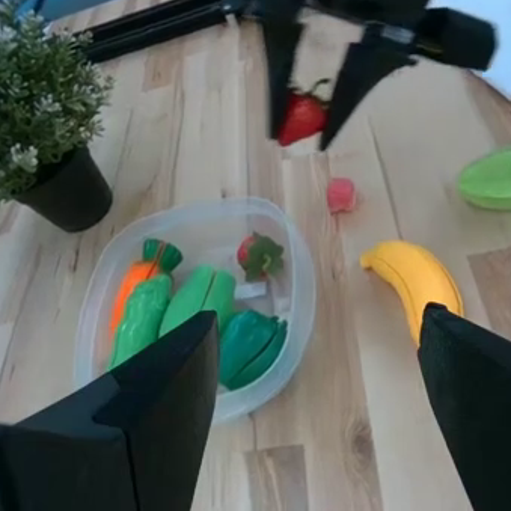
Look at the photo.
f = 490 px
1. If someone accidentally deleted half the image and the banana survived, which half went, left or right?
left
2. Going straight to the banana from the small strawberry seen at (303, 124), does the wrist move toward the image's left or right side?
right
